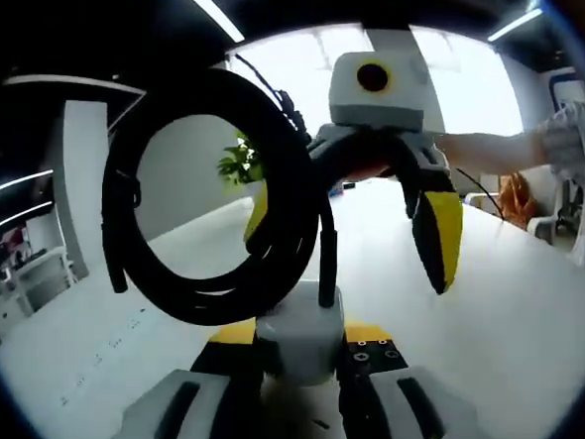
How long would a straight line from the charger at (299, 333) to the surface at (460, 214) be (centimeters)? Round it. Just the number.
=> 10
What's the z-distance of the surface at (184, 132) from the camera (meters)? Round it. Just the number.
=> 2.23
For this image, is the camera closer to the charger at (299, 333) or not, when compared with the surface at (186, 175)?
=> Yep.
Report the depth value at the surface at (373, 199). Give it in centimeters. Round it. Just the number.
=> 66
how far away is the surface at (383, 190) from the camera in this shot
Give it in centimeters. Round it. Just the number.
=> 78
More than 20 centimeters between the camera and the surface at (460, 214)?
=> Nope.
